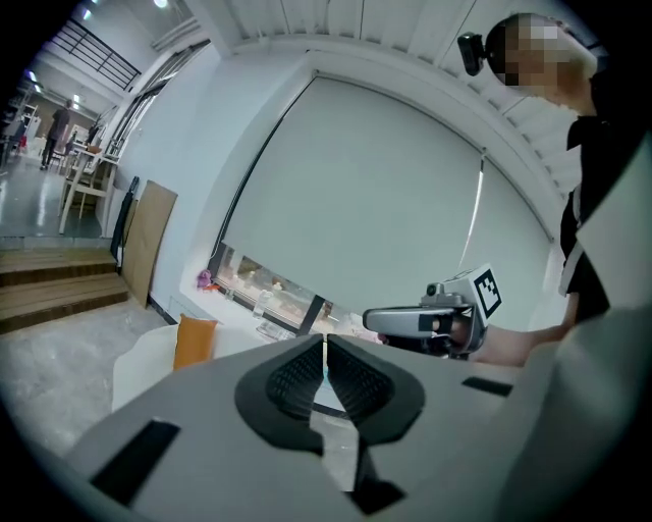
In this image, the depth of the point at <399, 267> is roughly 100 centimeters.
The point at <326, 120> is at a depth of 101 centimeters.
Looking through the camera, the point at <308, 125> is about 102 centimeters away.
The distance of the point at <390, 214> from the point at <265, 299> is about 108 centimeters.
The distance from the camera to the point at <455, 246> is 95 centimeters.
